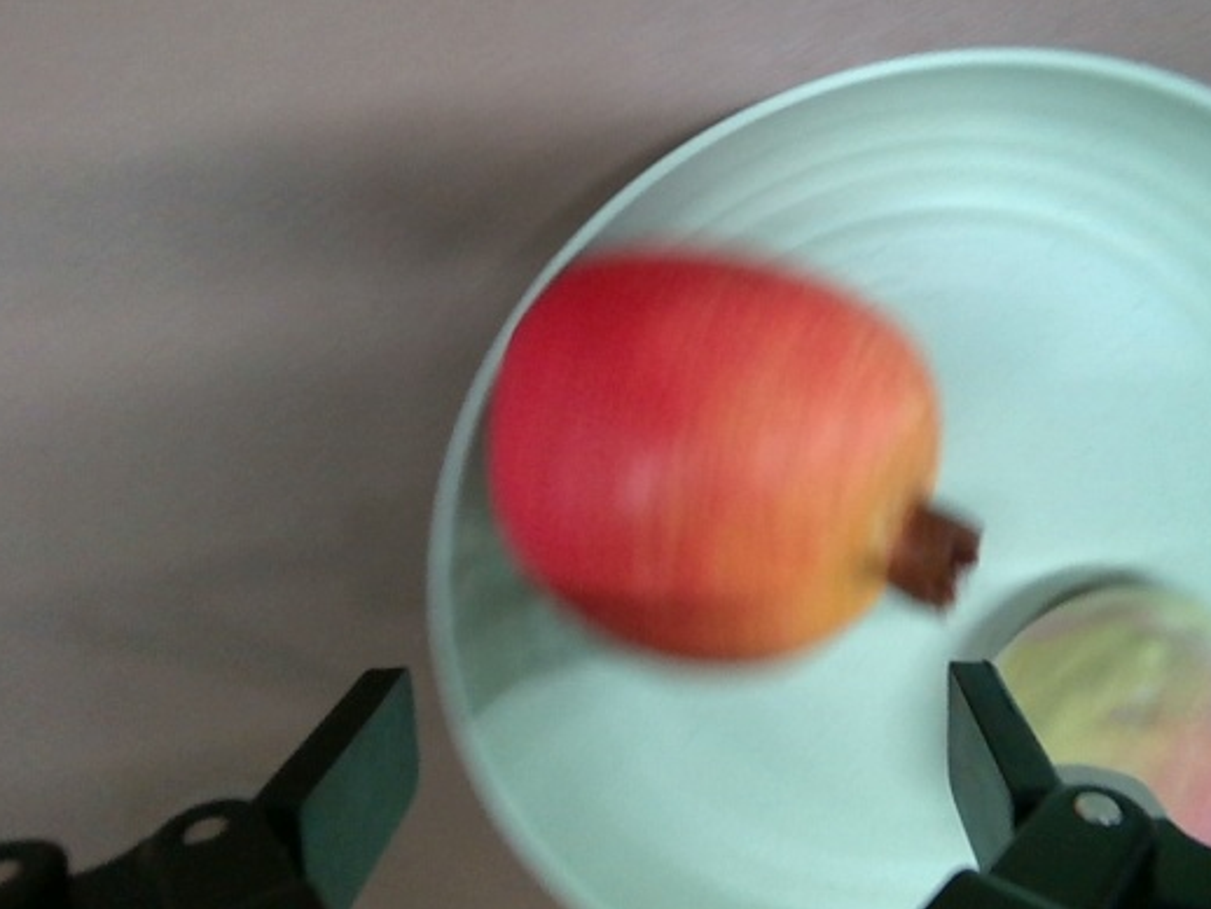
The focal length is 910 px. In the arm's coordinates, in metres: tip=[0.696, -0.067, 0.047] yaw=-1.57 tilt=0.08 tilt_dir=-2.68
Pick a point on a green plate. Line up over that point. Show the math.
Green plate: at (1195, 356)
Spot straight below the gripper: (682, 683)
Error right in the image ~ 0.117 m
Error up in the image ~ 0.049 m
Image right, in the arm's axes = (cos(yaw), sin(yaw)) = (cos(-1.57), sin(-1.57)) = (0.001, -1.000)
Image up, in the arm's axes = (-sin(yaw), cos(yaw)) = (1.000, 0.001)
Move = error right * image right + error up * image up = 0.117 * (0.001, -1.000) + 0.049 * (1.000, 0.001) = (0.049, -0.117) m
Target = tip + move = (0.696, -0.067) + (0.049, -0.117) = (0.745, -0.184) m
Length of the move = sqrt(0.049**2 + (-0.117)**2) = 0.127 m
Already lined up (within 0.02 m)? 0.127 >= 0.02, so no
